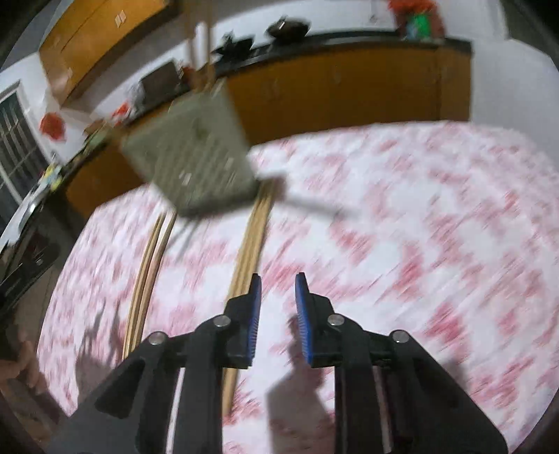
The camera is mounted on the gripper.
Does the spot at [443, 343] fall at a range of less than 8.1 cm from the camera?
[A] No
[B] Yes
[A]
Can you tell how far the holder at [195, 157] is from the camera?
[A] 44.3 cm
[B] 21.1 cm
[B]
How much distance separates the camera from the spot at [168, 248]?
[A] 37.4 cm
[B] 17.3 cm
[C] 25.4 cm
[D] 54.9 cm
[C]
Looking at this photo, is the spot at [123, 292] farther from the camera than the spot at [346, 51]?
[A] No
[B] Yes
[A]
Would the spot at [155, 243] be more than 50 cm from the camera in this shot?
[A] No
[B] Yes
[A]
Find the distance between the spot at [341, 87] and the camera.
[A] 30.0 cm
[B] 106.8 cm
[C] 56.6 cm
[D] 201.6 cm
[B]
How far does the camera sit from the spot at [418, 184]?
[A] 12.4 cm
[B] 21.0 cm
[B]
Using depth, how far is the spot at [418, 184] from the holder at [195, 157]?
[A] 54.8 cm
[B] 25.5 cm
[B]
